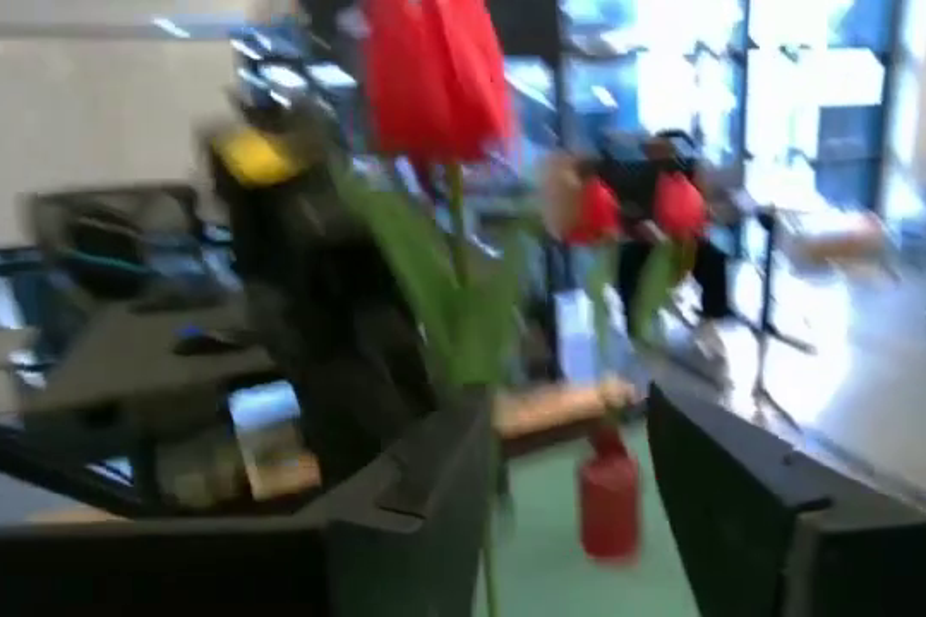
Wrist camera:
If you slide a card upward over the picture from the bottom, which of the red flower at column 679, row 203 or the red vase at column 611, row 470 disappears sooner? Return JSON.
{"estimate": "the red vase"}
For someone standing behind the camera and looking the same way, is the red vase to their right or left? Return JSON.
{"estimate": "right"}
